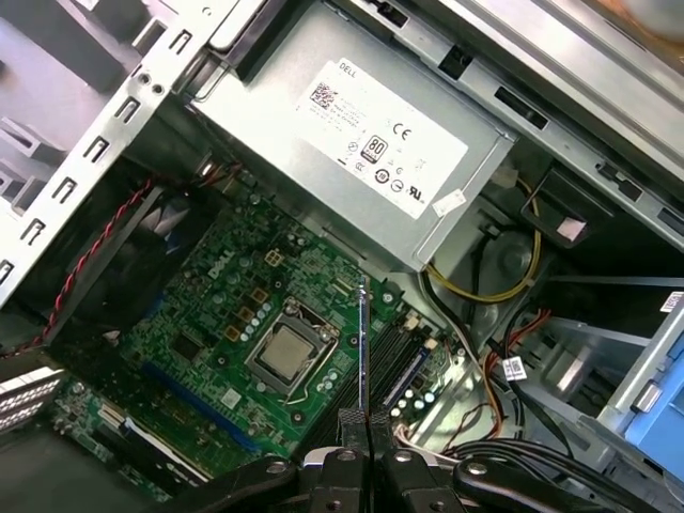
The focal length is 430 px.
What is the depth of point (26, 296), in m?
0.191
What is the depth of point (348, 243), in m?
0.338
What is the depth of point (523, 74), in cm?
18.3
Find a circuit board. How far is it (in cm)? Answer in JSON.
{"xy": [260, 278], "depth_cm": 33.7}
